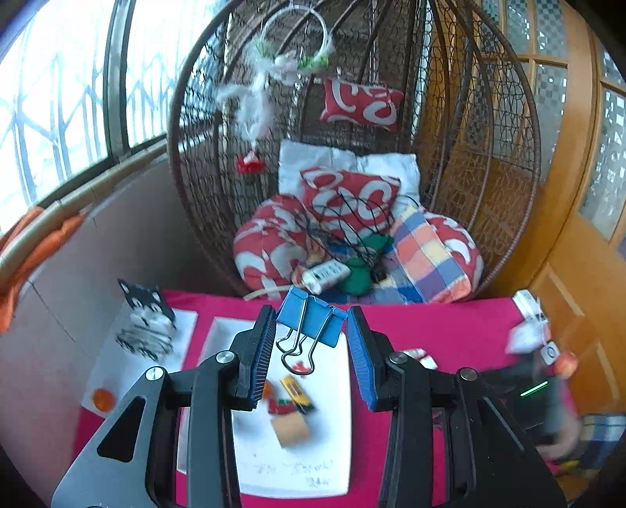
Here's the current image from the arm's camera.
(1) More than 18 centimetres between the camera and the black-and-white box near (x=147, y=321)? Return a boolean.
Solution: True
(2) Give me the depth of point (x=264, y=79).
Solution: 42.7 centimetres.
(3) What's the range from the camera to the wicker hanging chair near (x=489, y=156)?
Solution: Estimated at 59.7 centimetres.
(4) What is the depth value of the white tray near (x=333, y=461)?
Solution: Approximately 27.1 centimetres.
